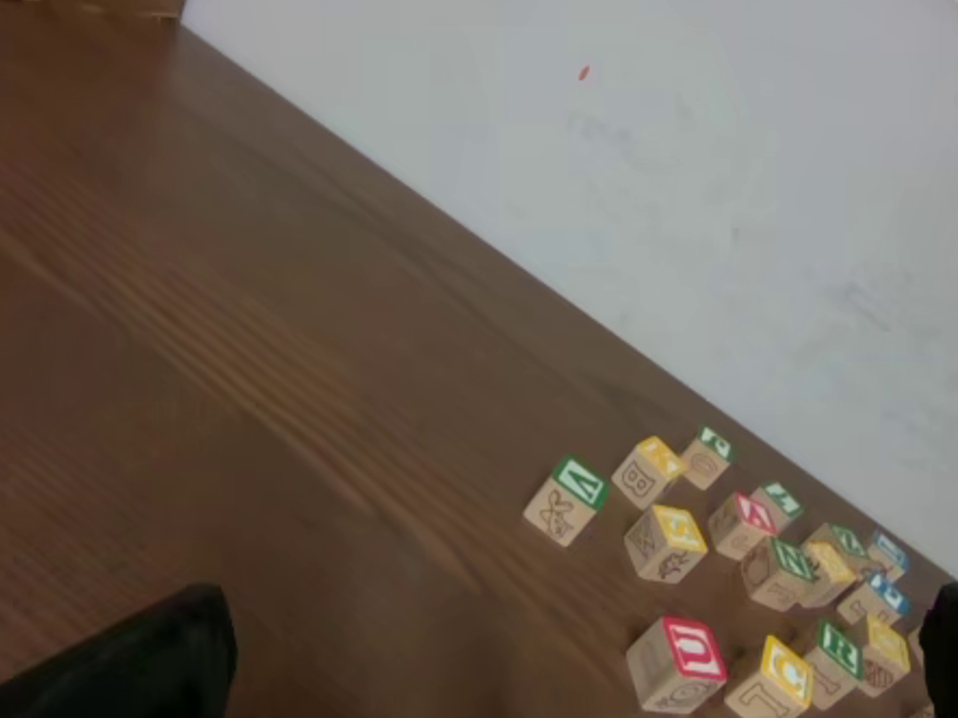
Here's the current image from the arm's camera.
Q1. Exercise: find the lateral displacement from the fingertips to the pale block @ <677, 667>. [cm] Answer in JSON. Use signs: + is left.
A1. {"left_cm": -4.6}

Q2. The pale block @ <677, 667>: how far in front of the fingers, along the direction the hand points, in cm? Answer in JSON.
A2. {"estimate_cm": 15.0}

